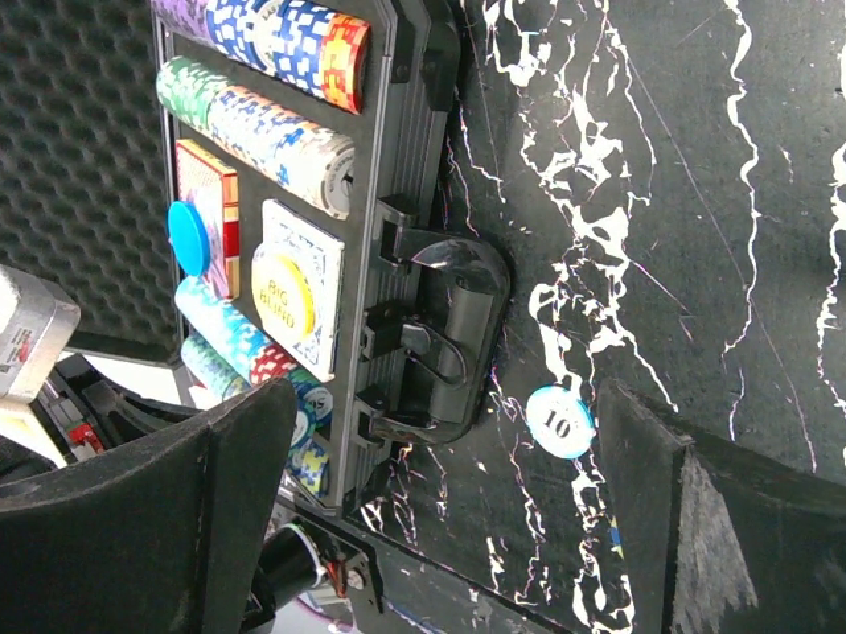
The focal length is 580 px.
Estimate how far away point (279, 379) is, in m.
0.143
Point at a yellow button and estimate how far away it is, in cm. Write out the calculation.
Position in the image: (283, 293)
Edge pixels: (271, 251), (294, 342)
Size in the image = sqrt((294 - 271)^2 + (342 - 251)^2) = 94 px
True size: about 5.1 cm
Distance = focal length * true size / size in the image = 580 * 5.1 / 94 = 31.5 cm
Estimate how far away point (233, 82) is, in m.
0.316
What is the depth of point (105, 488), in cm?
7.5
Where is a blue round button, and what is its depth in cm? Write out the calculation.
Position in the image: (189, 238)
Edge pixels: (178, 201), (199, 274)
Size in the image = sqrt((199 - 178)^2 + (274 - 201)^2) = 76 px
True size: about 4.8 cm
Distance = focal length * true size / size in the image = 580 * 4.8 / 76 = 36.6 cm
